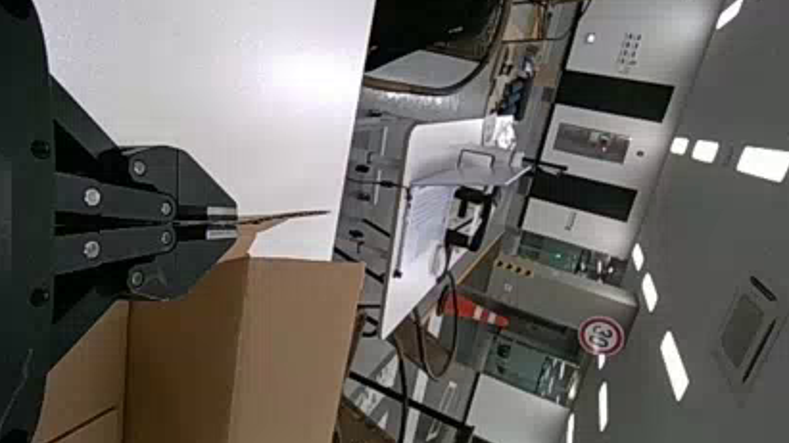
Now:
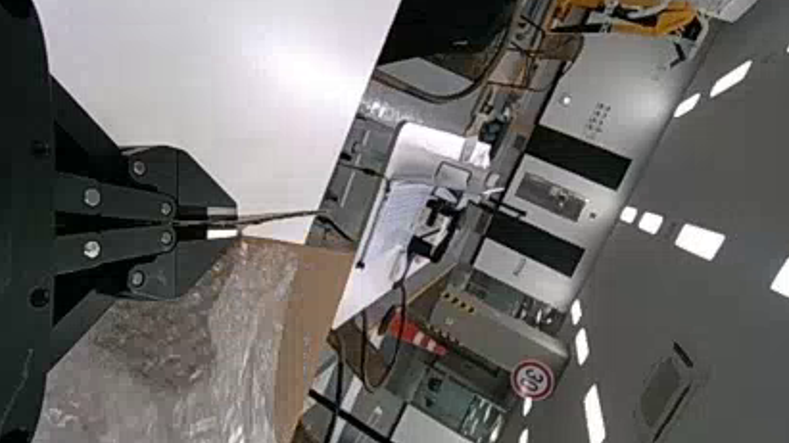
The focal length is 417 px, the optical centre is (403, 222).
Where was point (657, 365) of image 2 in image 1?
[734, 303]
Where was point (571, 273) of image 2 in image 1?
[625, 217]
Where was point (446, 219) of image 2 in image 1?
[477, 207]
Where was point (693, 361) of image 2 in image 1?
[776, 295]
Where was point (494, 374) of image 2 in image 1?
[561, 332]
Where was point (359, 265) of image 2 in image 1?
[396, 274]
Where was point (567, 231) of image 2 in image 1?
[614, 174]
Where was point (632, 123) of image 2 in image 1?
[669, 46]
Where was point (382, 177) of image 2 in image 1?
[401, 186]
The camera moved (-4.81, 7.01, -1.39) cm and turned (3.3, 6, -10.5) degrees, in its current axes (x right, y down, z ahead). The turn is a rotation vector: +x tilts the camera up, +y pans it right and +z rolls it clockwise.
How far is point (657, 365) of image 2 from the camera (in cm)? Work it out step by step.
In image 1: (734, 303)
Lens distortion: small
Without the rotation = (734, 303) rotated by (-3.3, -6, 10.5) degrees = (652, 374)
Shift in y = 374 − 365 = 9 px, too small to triangulate
Depth by eye ≈ 406.9 cm
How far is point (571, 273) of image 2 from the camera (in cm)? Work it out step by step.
In image 1: (625, 217)
Lens distortion: small
Without the rotation = (625, 217) rotated by (-3.3, -6, 10.5) degrees = (568, 275)
Shift in x = 568 − 571 = -3 px, too small to triangulate
Depth by eye ≈ 942.2 cm
